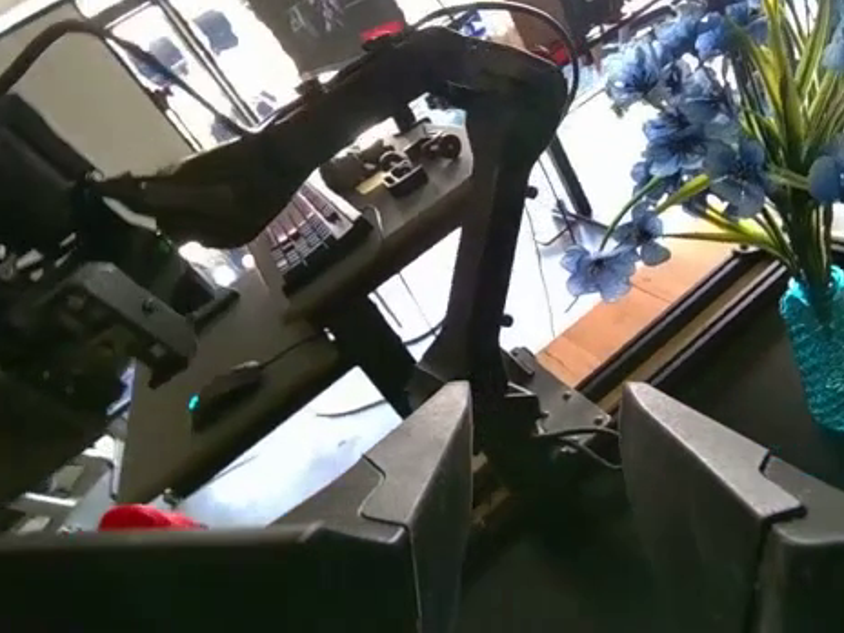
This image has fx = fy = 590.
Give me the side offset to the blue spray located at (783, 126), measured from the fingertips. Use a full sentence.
The lateral move that lines the hand up with the blue spray located at (783, 126) is 4.8in to the right.

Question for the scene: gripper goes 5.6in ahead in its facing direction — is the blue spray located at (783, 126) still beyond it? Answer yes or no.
Yes.

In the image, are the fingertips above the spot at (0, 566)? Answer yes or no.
Yes.

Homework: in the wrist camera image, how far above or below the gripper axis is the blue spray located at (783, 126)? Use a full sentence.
The up/down offset of the blue spray located at (783, 126) from the tool axis, in the gripper frame, is 1.5in up.

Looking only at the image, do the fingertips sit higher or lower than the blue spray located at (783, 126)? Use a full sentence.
In the image, the fingertips appear lower than the blue spray located at (783, 126).

